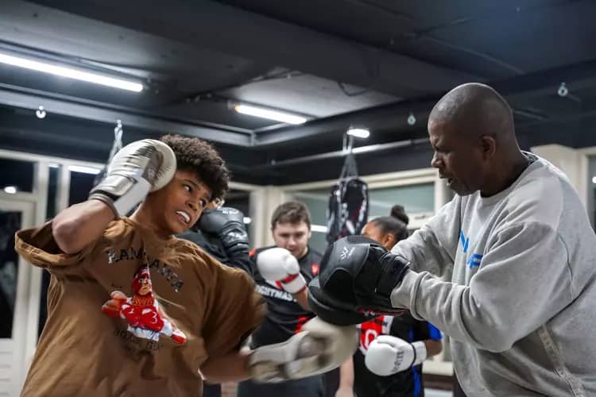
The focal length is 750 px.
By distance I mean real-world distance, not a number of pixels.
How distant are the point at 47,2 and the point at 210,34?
931 mm

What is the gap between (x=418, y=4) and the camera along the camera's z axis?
4.54m

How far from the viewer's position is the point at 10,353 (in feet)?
23.4

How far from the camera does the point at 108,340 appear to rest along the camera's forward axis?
5.38 feet

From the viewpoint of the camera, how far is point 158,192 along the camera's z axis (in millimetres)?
1850

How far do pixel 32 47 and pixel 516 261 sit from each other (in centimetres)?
501

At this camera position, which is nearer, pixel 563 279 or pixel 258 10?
pixel 563 279

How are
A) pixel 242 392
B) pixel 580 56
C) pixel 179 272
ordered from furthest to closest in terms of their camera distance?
pixel 580 56, pixel 242 392, pixel 179 272

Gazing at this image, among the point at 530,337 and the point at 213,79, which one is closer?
the point at 530,337

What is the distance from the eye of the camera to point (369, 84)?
5484 mm

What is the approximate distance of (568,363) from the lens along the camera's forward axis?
5.07 feet

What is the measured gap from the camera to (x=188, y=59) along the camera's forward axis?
5797 millimetres

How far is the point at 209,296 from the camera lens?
6.23ft

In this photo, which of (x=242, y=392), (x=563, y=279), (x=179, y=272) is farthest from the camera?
(x=242, y=392)

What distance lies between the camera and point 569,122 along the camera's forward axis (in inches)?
267

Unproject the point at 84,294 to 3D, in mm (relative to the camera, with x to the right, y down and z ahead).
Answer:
(-470, 213, 1644)

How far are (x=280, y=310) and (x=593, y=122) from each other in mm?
4257

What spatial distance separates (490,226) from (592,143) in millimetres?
5620

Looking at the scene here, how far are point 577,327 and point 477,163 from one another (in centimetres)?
41

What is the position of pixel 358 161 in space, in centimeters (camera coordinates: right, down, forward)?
(70, -42, 856)

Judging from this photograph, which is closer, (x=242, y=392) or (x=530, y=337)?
(x=530, y=337)

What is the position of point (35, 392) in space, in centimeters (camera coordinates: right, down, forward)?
(-55, 41, 156)

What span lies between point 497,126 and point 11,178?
657cm
